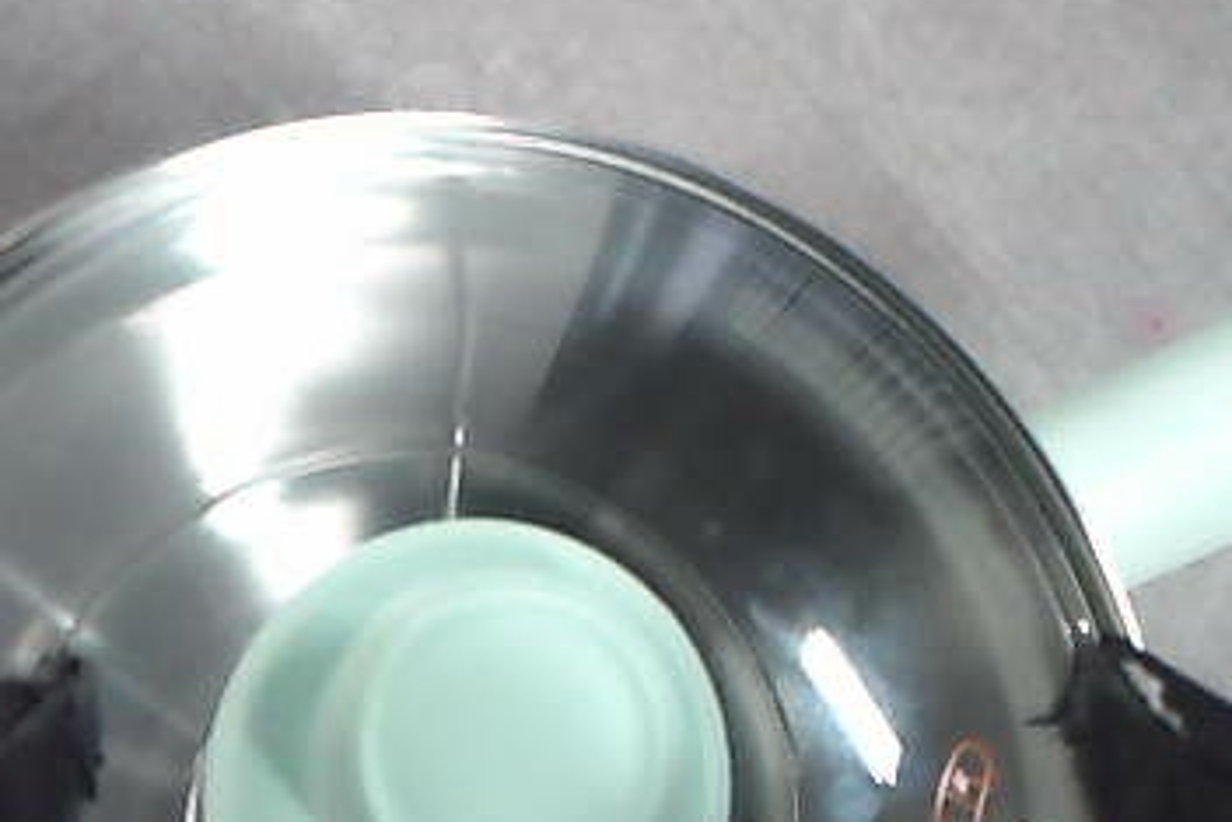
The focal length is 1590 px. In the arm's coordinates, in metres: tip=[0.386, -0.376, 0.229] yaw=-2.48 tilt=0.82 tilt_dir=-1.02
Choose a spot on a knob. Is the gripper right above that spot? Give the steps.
Knob: pixel (467, 785)
Where the gripper would land: (587, 718)
Error right in the image ~ -0.011 m
Error up in the image ~ -0.006 m
Image right, in the arm's axes = (cos(yaw), sin(yaw)) = (cos(-2.48), sin(-2.48)) = (-0.789, -0.614)
Image up, in the arm's axes = (-sin(yaw), cos(yaw)) = (0.614, -0.789)
Move = error right * image right + error up * image up = -0.011 * (-0.789, -0.614) + (-0.006) * (0.614, -0.789) = (0.005, 0.011) m
Goal = tip + move = (0.386, -0.376) + (0.005, 0.011) = (0.391, -0.365) m
Length of the move = sqrt(0.005**2 + 0.011**2) = 0.012 m
Lined up (within 0.02 m)? 0.012 < 0.02, so yes
